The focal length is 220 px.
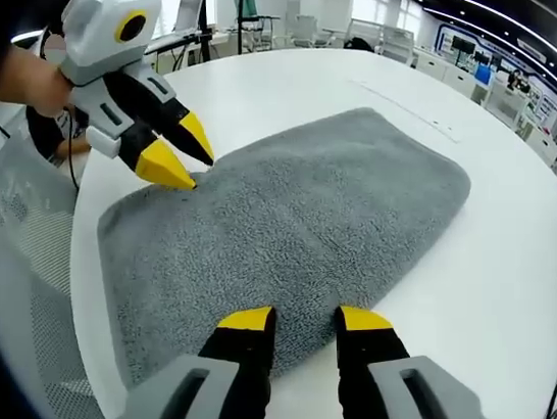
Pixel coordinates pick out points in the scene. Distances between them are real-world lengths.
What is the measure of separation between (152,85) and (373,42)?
2934 mm

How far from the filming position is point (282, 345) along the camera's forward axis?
0.341 feet

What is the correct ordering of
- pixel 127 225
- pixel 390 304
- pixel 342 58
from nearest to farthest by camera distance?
1. pixel 390 304
2. pixel 127 225
3. pixel 342 58

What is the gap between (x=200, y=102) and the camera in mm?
343

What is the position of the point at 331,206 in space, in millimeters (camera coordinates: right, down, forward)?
(40, -2, 161)

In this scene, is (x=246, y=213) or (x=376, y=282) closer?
(x=376, y=282)

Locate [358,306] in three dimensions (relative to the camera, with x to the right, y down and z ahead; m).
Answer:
(0.047, 0.058, 0.115)

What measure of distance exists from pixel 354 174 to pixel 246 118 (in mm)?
183

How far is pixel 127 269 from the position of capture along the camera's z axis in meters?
0.14

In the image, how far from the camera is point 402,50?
179.8 centimetres

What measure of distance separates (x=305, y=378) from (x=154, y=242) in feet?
0.47

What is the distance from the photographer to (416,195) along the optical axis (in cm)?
16.3

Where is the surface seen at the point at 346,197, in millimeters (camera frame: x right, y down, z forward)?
(54, -10, 166)

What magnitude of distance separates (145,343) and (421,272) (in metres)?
0.21

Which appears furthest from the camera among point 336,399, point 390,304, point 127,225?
point 127,225

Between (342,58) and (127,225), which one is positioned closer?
(127,225)

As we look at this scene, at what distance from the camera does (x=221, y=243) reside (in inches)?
5.81

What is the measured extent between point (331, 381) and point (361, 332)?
0.05 meters

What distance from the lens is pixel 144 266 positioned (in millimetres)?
137

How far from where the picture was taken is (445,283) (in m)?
0.13

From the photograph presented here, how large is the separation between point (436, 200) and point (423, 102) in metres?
0.38

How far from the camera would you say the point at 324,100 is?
33.0 centimetres

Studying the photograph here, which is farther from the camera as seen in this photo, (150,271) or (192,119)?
(192,119)
